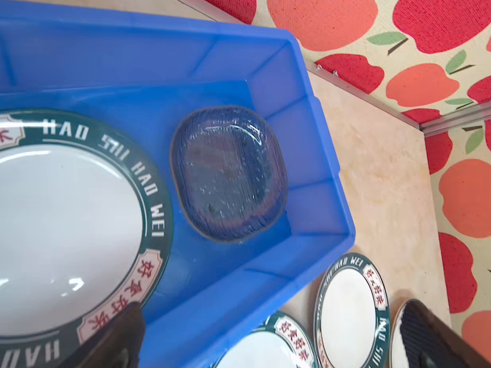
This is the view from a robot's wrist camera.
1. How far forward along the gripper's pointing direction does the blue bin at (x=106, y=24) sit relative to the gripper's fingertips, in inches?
5.7 in
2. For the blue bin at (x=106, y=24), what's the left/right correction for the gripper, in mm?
left: 114 mm
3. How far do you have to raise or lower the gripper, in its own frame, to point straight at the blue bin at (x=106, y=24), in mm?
up: 84 mm
